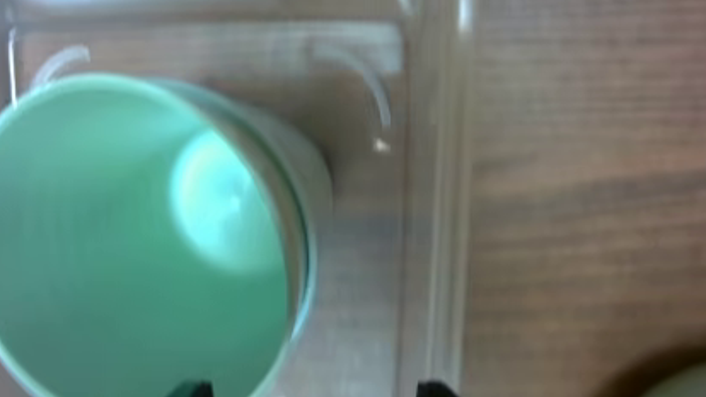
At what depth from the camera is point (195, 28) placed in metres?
0.201

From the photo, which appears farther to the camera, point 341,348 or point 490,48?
point 341,348

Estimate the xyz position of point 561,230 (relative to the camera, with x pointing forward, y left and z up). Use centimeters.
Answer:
(20.1, -7.3, -1.2)

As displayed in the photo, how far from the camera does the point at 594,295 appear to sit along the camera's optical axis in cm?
20.4

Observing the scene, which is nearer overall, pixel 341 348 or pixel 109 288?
pixel 109 288

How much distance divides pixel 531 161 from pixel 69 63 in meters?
0.178

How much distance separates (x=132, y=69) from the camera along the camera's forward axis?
20.7 centimetres

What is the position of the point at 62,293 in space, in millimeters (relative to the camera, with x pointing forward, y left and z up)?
(137, 76, -25)

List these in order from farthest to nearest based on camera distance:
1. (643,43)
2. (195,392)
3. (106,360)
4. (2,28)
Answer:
(2,28) → (643,43) → (106,360) → (195,392)

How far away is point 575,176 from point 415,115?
0.193 ft

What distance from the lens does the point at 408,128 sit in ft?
0.658

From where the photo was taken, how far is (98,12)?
205 mm

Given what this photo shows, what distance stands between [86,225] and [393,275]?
0.110m

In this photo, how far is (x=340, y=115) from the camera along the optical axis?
20.1 centimetres

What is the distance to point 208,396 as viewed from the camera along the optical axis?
0.310 ft

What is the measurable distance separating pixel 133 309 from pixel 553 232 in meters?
0.143

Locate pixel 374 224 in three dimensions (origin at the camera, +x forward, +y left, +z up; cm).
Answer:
(20.6, -0.7, -1.0)

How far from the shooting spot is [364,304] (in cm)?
21.2

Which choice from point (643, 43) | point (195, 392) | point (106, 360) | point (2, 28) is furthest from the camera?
point (2, 28)

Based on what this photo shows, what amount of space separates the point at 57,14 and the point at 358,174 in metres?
0.133

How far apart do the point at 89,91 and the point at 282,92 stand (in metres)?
0.087

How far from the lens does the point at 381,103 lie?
0.199 m
